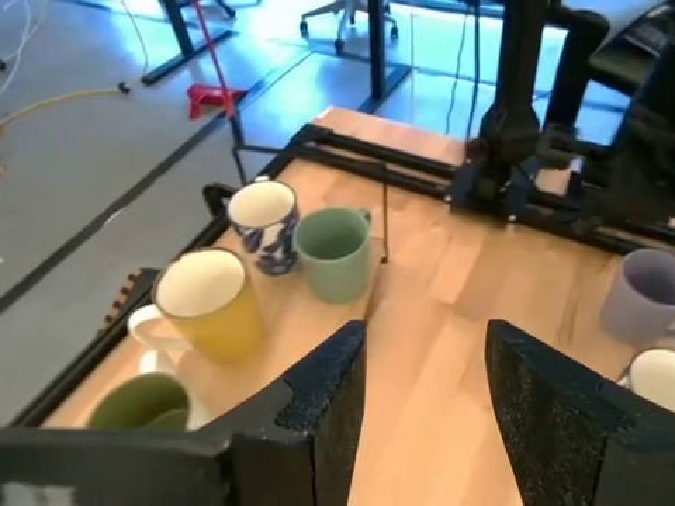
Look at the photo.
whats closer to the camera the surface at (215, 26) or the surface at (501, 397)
surface at (501, 397)
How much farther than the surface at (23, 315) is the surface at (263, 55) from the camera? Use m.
1.2
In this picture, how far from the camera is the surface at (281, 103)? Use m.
2.6
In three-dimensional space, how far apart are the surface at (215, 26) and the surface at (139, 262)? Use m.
2.2
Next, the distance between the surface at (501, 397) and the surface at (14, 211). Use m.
2.5
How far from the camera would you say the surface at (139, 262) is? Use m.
1.9
